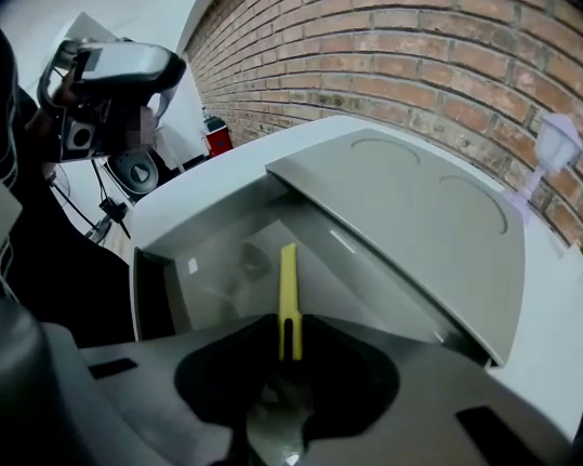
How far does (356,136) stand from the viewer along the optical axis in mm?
185

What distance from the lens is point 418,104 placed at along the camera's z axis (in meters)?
0.249

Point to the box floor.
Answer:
(234, 274)

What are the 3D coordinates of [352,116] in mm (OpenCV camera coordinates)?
(178, -345, 404)

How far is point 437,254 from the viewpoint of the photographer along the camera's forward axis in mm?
81

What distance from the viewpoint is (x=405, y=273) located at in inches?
3.13

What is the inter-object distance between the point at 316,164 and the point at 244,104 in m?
1.041

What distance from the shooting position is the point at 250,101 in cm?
76.5

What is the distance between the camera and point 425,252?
0.275ft

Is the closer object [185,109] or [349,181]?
[349,181]

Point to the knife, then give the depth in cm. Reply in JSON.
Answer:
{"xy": [289, 294], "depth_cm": 11.6}

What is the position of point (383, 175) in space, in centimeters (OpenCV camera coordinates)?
(8.3, -5.2, 13.2)

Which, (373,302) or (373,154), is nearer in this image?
(373,302)

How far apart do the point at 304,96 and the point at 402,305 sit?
2.206 ft

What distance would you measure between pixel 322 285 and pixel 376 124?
45.2cm

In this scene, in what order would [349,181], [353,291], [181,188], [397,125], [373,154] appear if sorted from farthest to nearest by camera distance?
1. [397,125]
2. [181,188]
3. [373,154]
4. [349,181]
5. [353,291]

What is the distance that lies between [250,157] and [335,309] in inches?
11.46

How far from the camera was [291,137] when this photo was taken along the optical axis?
32.7 centimetres

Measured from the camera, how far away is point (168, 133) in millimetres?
1555
